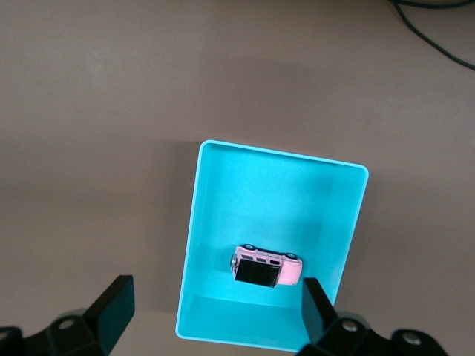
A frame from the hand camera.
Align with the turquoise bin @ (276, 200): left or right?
right

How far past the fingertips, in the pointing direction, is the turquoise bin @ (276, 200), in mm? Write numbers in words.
three hundred thirty-five millimetres

